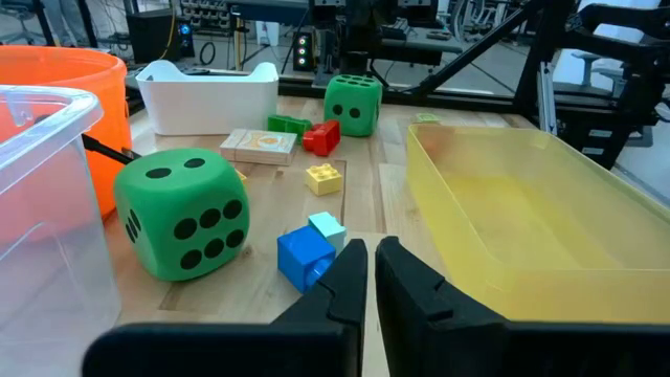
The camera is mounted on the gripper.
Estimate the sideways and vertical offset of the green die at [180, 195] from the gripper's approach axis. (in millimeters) left 119 millimeters; down 26 millimeters
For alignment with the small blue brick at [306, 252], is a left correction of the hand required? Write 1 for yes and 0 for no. 1
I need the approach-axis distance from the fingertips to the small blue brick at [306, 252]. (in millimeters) approximately 133 millimeters
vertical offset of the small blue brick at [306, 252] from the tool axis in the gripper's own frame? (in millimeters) down 78 millimeters
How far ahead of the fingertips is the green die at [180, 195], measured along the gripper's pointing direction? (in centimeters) approximately 12.1 centimeters
